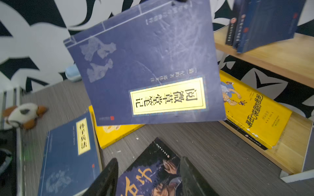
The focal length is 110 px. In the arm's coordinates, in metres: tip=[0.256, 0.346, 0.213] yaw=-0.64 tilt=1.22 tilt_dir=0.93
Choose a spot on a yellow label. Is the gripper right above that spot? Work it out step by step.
Yellow label: pixel (168, 96)
Spot straight below the gripper: (148, 190)
Gap right in the picture ≈ 0.024 m
Gap up in the picture ≈ 0.068 m
Picture right, in the arm's axes = (cos(yaw), sin(yaw)) = (cos(-0.64), sin(-0.64)) = (0.802, -0.597)
Picture up, in the arm's axes = (-sin(yaw), cos(yaw)) = (0.597, 0.802)
Move = gap right × picture right + gap up × picture up = 0.024 × (0.802, -0.597) + 0.068 × (0.597, 0.802) = (0.060, 0.040) m
Target = tip + move = (0.256, 0.346) + (0.060, 0.040) = (0.316, 0.386) m
Distance to move = √(0.060² + 0.040²) = 0.072 m
Lined up (within 0.02 m)? 0.072 ≥ 0.02, so no
